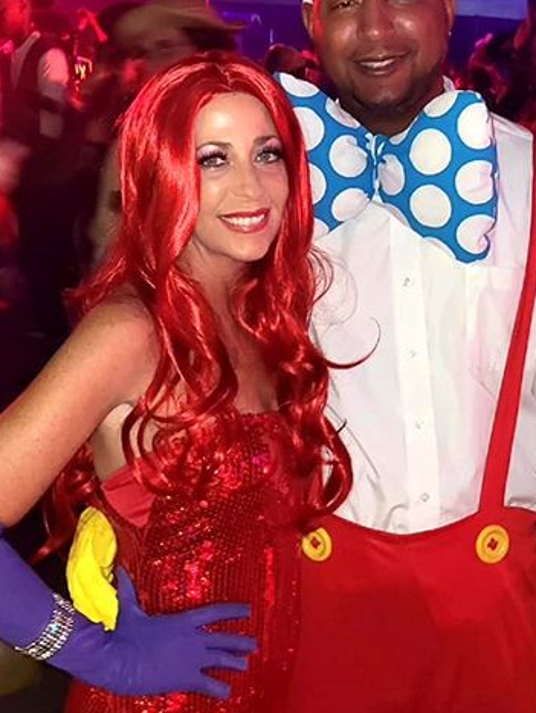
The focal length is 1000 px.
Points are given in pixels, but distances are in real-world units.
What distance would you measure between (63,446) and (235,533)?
0.26 metres

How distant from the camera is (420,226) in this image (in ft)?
4.60

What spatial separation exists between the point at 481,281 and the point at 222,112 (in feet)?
1.48

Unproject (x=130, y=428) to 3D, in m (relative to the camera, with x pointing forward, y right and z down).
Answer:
(1.29, -0.17, 0.09)

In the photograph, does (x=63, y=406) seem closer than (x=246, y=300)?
Yes

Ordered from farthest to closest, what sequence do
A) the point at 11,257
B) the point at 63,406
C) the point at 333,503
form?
the point at 11,257 > the point at 333,503 > the point at 63,406

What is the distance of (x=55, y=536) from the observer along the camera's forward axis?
156cm

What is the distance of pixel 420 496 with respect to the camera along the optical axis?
57.4 inches

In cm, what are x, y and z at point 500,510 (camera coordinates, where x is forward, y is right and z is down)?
(145, 34, 22)

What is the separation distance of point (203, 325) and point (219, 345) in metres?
0.03

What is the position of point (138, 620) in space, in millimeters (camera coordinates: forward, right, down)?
(1296, -160, 327)

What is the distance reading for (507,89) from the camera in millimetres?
6487

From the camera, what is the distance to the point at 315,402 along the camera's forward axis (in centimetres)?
141

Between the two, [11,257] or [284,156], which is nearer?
[284,156]

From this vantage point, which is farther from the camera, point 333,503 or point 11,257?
point 11,257

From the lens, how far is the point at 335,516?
1.49 m

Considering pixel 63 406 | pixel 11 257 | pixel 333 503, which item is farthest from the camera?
pixel 11 257

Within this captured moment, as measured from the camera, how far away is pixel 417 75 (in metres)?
1.42

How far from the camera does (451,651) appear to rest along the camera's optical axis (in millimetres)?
1466

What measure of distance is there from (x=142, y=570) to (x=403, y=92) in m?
0.75

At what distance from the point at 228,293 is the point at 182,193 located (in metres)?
0.19

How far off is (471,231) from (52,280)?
2.45 m

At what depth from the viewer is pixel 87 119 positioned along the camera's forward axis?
126 inches
